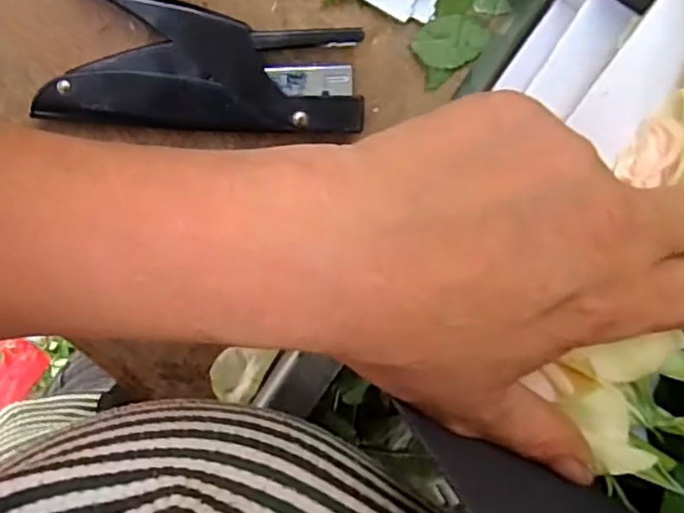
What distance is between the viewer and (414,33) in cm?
32.9

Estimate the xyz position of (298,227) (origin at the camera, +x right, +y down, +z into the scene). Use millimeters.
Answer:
(-12, -8, 169)

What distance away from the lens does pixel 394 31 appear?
1.074 feet

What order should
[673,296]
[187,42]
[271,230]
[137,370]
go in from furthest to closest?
1. [137,370]
2. [187,42]
3. [673,296]
4. [271,230]

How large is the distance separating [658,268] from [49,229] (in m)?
0.162

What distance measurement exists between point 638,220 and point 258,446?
0.115m

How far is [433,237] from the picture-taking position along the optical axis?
177 millimetres

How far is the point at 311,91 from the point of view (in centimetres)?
30.5

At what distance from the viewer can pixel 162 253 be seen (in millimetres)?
167

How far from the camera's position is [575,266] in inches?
7.34

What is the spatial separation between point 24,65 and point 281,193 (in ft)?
0.661

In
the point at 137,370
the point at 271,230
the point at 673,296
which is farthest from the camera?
the point at 137,370

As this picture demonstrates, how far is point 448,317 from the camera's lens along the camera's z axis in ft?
0.595

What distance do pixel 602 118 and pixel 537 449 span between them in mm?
111

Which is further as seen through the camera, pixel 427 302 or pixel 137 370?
pixel 137 370

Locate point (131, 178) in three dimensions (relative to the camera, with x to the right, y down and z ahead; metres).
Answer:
(-0.057, -0.021, 0.172)

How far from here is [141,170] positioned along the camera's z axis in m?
0.174

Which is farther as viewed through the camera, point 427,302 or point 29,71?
point 29,71

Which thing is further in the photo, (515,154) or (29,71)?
(29,71)

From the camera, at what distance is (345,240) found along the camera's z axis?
0.170 meters

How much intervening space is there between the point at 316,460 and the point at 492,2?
0.796 ft

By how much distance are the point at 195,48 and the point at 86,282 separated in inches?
6.28

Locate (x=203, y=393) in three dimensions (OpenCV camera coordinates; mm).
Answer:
(-76, 71, 352)
